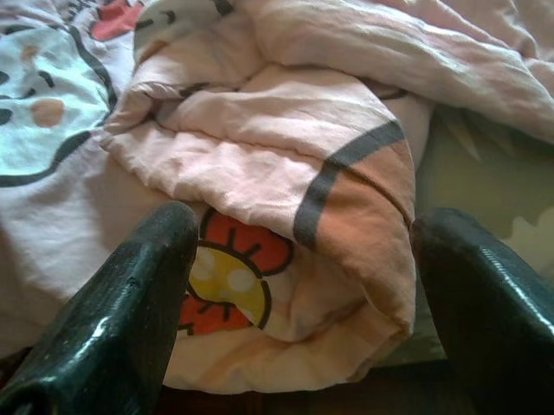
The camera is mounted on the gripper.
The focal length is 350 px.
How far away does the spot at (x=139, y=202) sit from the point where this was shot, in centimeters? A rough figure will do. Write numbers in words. Twenty-one centimetres
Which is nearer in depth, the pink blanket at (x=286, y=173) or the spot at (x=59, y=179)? The pink blanket at (x=286, y=173)
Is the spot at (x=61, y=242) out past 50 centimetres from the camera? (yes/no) No
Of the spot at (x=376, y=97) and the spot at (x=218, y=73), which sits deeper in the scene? The spot at (x=218, y=73)
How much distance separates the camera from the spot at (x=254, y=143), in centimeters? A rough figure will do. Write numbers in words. Nineteen centimetres
